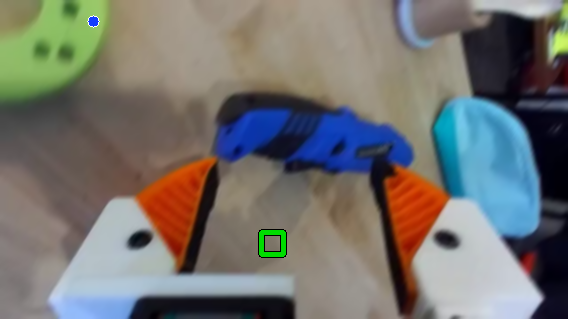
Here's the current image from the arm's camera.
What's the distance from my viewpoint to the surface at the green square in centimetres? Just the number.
26.8
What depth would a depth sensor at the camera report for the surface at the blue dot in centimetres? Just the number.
15.1
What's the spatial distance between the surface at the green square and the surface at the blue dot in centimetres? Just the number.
19.5
